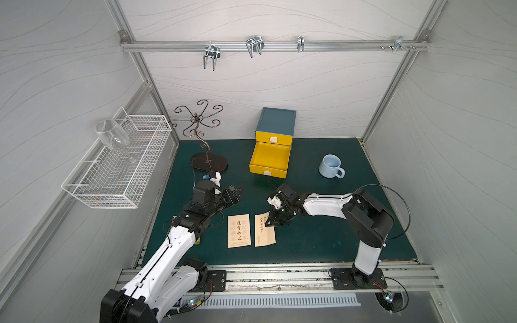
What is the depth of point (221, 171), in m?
1.064
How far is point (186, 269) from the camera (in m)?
0.635
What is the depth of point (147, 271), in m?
0.438
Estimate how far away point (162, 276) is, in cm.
44.2
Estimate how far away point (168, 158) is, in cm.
118.1
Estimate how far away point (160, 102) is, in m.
1.021
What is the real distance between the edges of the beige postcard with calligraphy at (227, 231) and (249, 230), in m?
0.098
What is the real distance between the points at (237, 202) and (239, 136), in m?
0.624
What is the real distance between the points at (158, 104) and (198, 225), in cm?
75.4
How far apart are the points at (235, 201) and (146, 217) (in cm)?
52.8
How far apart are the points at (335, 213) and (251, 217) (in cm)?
45.3
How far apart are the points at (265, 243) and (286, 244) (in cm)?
9.3
